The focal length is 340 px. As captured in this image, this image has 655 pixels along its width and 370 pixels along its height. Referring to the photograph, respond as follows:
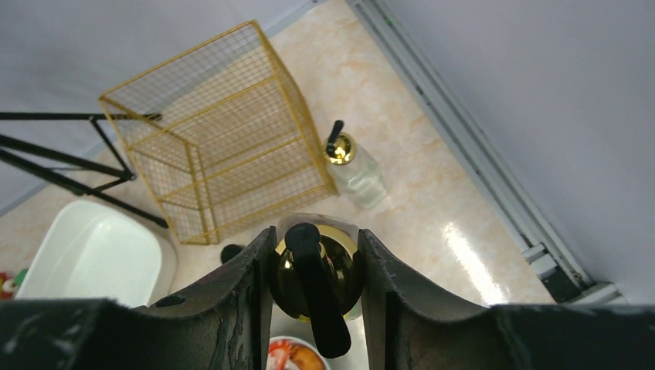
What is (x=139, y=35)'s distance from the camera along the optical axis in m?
0.615

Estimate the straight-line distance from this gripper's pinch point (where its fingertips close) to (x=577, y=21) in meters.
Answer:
0.315

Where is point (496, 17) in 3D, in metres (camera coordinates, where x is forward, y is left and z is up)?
(0.396, -0.202, 0.204)

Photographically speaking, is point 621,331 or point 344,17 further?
point 344,17

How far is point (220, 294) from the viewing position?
7.6cm

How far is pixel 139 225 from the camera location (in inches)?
23.81

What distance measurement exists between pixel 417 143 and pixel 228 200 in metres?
0.377

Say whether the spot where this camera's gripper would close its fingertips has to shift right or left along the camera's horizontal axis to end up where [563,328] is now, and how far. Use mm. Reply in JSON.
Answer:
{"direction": "right", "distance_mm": 27}

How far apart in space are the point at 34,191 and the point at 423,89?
0.920m

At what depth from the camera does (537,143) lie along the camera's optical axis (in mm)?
462

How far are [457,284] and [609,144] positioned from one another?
292 millimetres

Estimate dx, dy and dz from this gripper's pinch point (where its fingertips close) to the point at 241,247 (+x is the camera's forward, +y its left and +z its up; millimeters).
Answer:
(392, 136, -77)

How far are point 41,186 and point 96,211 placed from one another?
0.802 feet

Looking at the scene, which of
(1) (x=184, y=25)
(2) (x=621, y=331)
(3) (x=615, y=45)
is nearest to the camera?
(2) (x=621, y=331)

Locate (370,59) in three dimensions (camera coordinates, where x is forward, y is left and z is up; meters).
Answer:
(0.650, -0.083, 0.249)

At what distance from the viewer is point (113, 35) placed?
592mm

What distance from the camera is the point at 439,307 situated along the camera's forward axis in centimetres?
6.7

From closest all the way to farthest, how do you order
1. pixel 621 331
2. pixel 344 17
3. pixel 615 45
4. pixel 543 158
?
pixel 621 331, pixel 615 45, pixel 543 158, pixel 344 17

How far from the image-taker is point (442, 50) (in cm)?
58.6

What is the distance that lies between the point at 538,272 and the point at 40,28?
0.887m

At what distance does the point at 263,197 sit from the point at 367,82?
0.978ft

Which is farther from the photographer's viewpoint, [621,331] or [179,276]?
[179,276]

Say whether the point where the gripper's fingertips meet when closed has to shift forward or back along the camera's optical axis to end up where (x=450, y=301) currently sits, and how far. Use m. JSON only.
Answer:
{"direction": "back", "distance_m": 0.077}

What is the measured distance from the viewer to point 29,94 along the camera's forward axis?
61.4cm

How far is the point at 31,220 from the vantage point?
2.544 feet

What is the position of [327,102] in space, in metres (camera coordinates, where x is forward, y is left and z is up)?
(0.653, 0.000, 0.165)

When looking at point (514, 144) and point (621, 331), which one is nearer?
point (621, 331)
